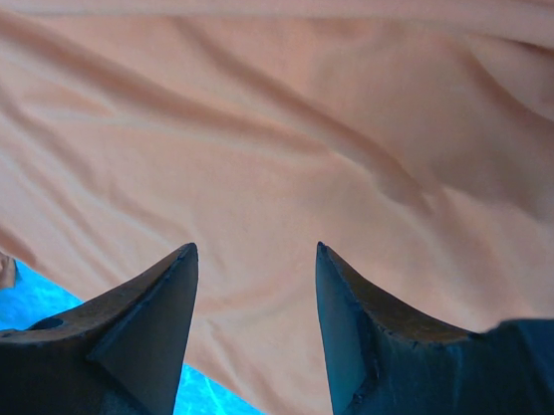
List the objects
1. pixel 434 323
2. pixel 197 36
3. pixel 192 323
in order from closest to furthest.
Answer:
pixel 434 323 < pixel 197 36 < pixel 192 323

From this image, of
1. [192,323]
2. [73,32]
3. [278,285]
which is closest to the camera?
[73,32]

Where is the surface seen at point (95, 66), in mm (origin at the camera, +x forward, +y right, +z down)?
(200, -95, -74)

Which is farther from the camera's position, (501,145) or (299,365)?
(299,365)

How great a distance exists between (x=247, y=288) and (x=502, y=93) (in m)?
0.174

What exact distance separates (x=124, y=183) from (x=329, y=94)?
14.4 cm

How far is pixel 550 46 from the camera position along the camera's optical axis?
0.127 m

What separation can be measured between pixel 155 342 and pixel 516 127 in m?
0.141

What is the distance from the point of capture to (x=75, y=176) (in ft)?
0.837

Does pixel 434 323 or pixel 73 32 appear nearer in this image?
pixel 434 323

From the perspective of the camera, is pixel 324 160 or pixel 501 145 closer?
pixel 501 145

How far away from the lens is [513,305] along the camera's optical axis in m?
0.183

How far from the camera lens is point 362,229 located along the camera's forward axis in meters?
0.193

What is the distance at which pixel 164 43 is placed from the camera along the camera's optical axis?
17.8 cm

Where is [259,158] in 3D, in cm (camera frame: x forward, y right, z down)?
(19.3, -0.9, -2.4)

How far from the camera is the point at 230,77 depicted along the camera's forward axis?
175mm

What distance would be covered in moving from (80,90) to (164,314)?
165 mm

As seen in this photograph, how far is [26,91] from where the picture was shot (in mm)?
230

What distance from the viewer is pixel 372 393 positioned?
67 millimetres

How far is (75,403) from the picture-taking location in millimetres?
60

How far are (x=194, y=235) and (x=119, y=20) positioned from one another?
0.124 metres

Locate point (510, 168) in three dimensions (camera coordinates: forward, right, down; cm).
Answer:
(15.2, 9.0, -1.5)

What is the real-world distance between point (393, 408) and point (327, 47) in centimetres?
13.1
